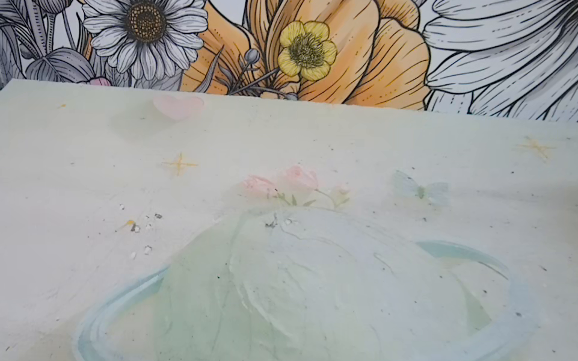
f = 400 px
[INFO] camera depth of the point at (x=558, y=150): 44.5 cm.
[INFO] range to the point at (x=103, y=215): 27.0 cm.
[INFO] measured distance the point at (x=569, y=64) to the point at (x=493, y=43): 7.9 cm.
